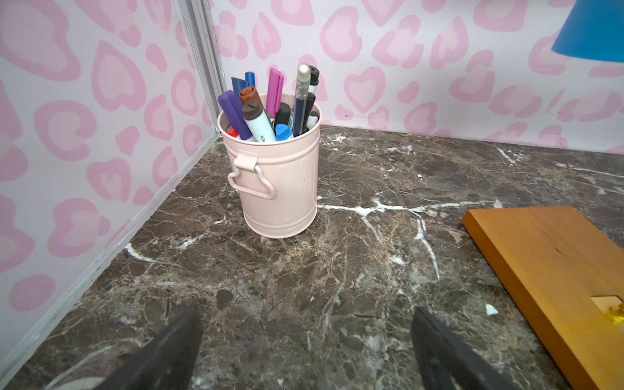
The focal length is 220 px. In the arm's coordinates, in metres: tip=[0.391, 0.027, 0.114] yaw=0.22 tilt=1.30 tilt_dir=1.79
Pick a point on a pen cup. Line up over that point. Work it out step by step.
Pen cup: at (274, 176)
Going straight down, the gripper lands at: (304, 372)
Gap right in the image ≈ -0.026 m
Gap up in the image ≈ 0.112 m
Image right, in the arm's axes = (cos(yaw), sin(yaw)) = (cos(0.22), sin(0.22)) = (0.976, 0.218)
Image up, in the arm's axes = (-sin(yaw), cos(yaw)) = (-0.218, 0.976)
Move = gap right × image right + gap up × image up = -0.026 × (0.976, 0.218) + 0.112 × (-0.218, 0.976) = (-0.050, 0.104) m
Target = tip + move = (0.391, 0.027) + (-0.050, 0.104) = (0.341, 0.131) m
Length of the move = √((-0.050)² + 0.104²) = 0.115 m
Already lined up (within 0.02 m)? 0.115 ≥ 0.02, so no
